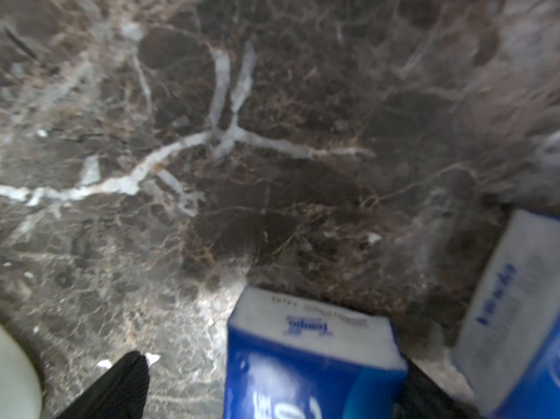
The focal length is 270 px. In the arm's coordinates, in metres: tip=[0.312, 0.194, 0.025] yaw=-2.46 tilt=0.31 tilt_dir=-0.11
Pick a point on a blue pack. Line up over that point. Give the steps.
Blue pack: pixel (308, 376)
Where the gripper would land: (261, 361)
Gap right in the image ≈ 0.017 m
Gap up in the image ≈ 0.011 m (measured parallel to the ground, though from here the point appears below the landing spot)
Image right, in the arm's axes = (cos(yaw), sin(yaw)) = (cos(-2.46), sin(-2.46)) = (-0.777, -0.630)
Image up, in the arm's axes = (-sin(yaw), cos(yaw)) = (0.630, -0.777)
Move = gap right × image right + gap up × image up = 0.017 × (-0.777, -0.630) + 0.011 × (0.630, -0.777) = (-0.006, -0.019) m
Goal = tip + move = (0.312, 0.194) + (-0.006, -0.019) = (0.306, 0.175) m
Length of the move = √((-0.006)² + (-0.019)²) = 0.01992 m
Lined up to begin with (within 0.02 m)? 0.01992 < 0.02, so yes
